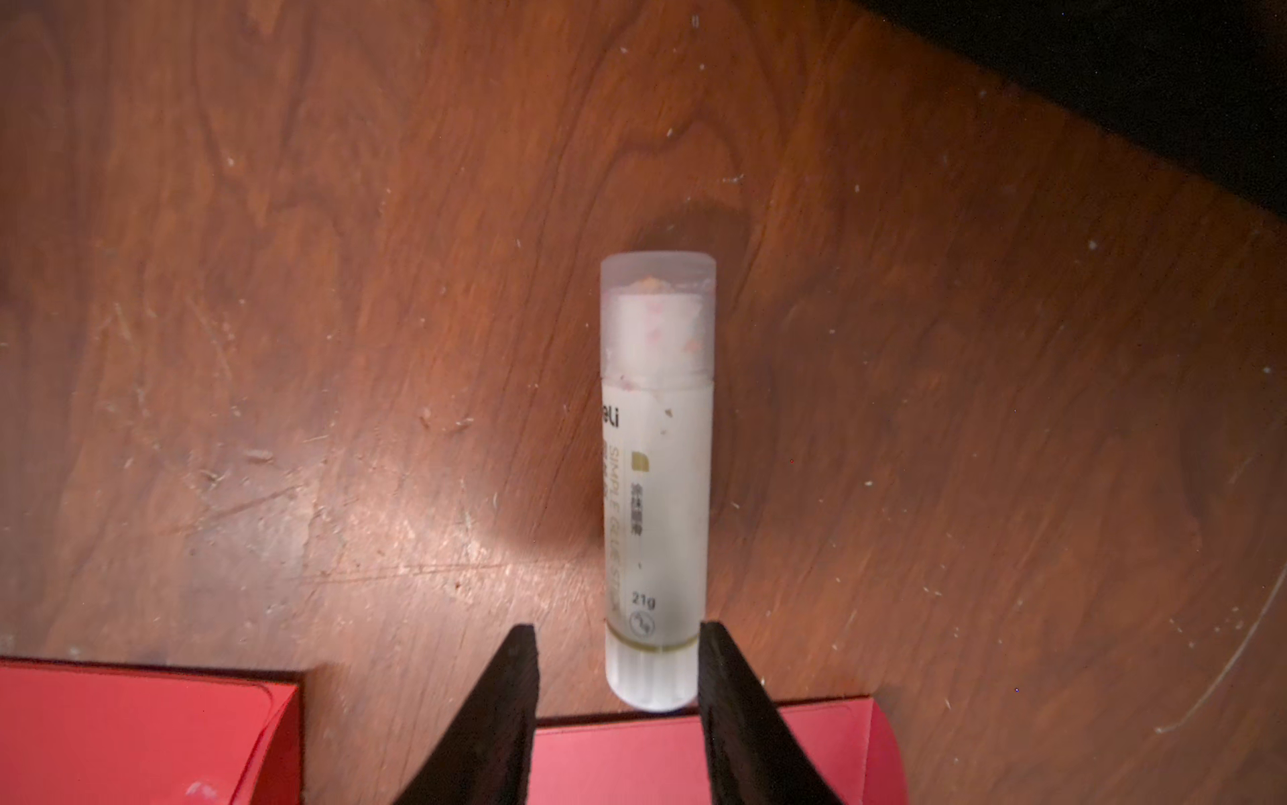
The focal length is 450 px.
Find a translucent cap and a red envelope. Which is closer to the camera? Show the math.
Translucent cap: at (654, 286), depth ≈ 9.6 cm
Red envelope: at (109, 736), depth ≈ 12.4 cm
Comparison: 9.6 < 12.4
Answer: translucent cap
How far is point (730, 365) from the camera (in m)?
0.120
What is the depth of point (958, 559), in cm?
13.5
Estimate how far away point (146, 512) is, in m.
0.116
